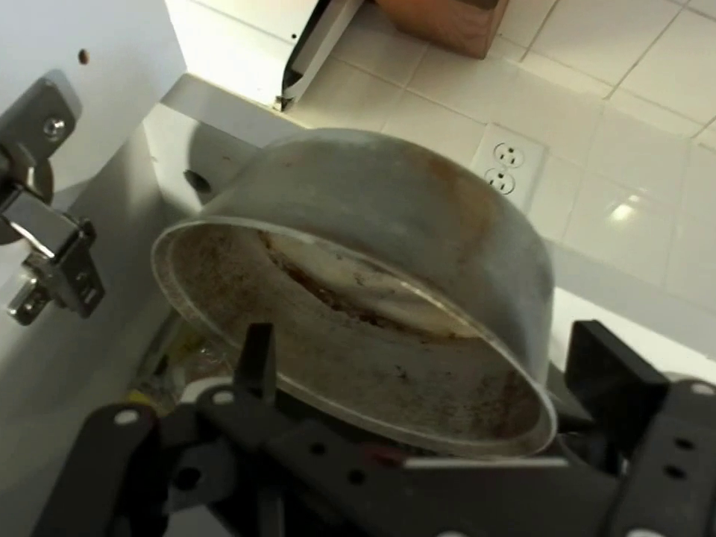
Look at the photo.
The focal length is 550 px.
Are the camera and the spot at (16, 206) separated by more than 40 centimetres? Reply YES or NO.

NO.

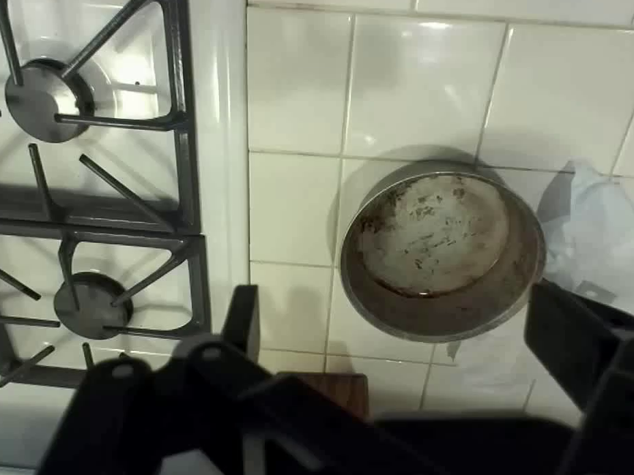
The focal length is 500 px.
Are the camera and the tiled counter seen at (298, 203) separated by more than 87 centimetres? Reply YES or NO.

NO.

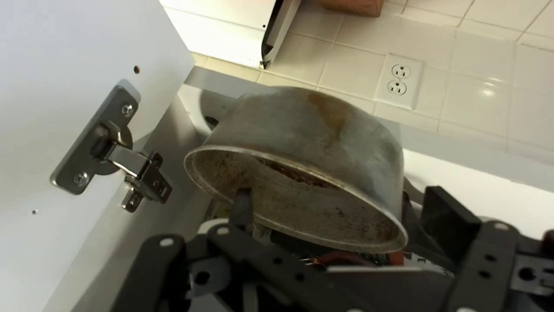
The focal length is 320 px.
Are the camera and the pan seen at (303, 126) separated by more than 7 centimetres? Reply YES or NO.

YES.

